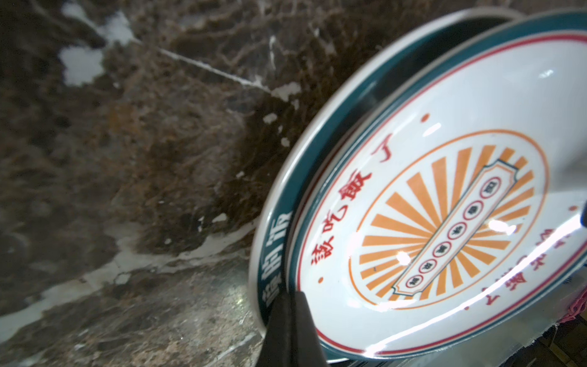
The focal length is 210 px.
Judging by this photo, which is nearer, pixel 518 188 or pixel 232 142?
pixel 232 142

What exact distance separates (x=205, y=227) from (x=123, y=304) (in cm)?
4.5

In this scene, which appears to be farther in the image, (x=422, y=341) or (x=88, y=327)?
(x=422, y=341)

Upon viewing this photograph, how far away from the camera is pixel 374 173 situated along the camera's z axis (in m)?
0.084

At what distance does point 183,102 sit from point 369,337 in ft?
0.519

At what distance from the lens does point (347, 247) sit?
99mm

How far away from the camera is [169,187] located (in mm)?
73

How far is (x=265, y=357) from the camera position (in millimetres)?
61

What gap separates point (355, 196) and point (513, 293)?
0.150 meters

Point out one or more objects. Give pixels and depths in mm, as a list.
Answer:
- dark-rimmed plate (277,231): 76 mm

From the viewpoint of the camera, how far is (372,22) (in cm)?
7.6

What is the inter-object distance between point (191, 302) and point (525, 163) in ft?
0.560

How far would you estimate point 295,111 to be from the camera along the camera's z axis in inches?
3.09

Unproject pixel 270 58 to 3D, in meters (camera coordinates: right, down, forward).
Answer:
(-0.007, -0.038, 0.069)

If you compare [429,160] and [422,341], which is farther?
[422,341]

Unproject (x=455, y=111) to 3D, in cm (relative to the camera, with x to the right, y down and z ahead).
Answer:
(6.0, -2.5, 7.9)

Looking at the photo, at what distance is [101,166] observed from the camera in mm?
63

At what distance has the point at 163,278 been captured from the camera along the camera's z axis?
86 mm
